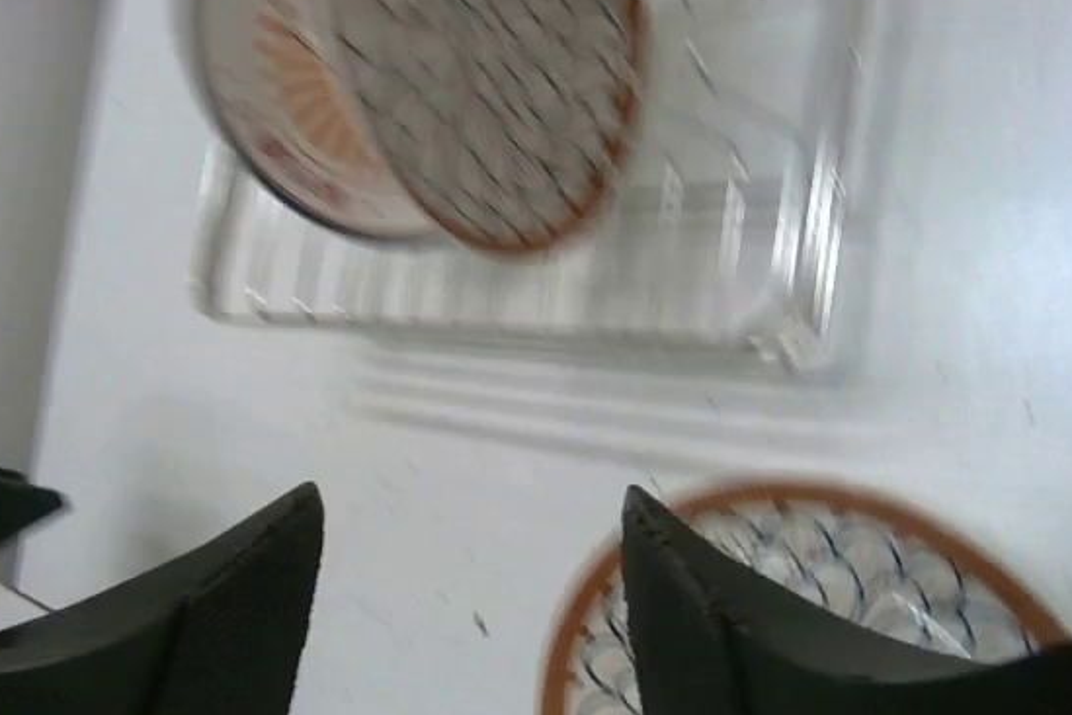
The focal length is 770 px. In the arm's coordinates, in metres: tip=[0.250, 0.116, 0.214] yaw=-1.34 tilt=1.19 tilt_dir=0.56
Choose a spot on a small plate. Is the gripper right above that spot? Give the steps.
Small plate: pixel (850, 551)
Spot straight below the gripper: (789, 533)
Error right in the image ≈ 0.025 m
Error up in the image ≈ -0.007 m
Image right, in the arm's axes = (cos(yaw), sin(yaw)) = (cos(-1.34), sin(-1.34)) = (0.229, -0.973)
Image up, in the arm's axes = (-sin(yaw), cos(yaw)) = (0.973, 0.229)
Move = error right × image right + error up × image up = 0.025 × (0.229, -0.973) + (-0.007) × (0.973, 0.229) = (-0.001, -0.026) m
New position = tip + move = (0.250, 0.116) + (-0.001, -0.026) = (0.249, 0.090) m
Length of the move = √((-0.001)² + (-0.026)²) = 0.026 m
Lined up (within 0.02 m)? 0.026 ≥ 0.02, so no
